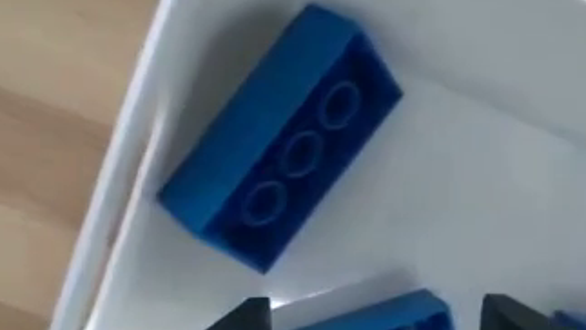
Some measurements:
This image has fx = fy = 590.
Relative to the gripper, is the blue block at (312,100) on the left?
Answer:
Yes
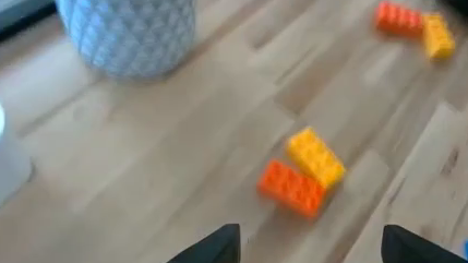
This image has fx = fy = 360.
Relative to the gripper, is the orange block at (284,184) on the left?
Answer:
Yes
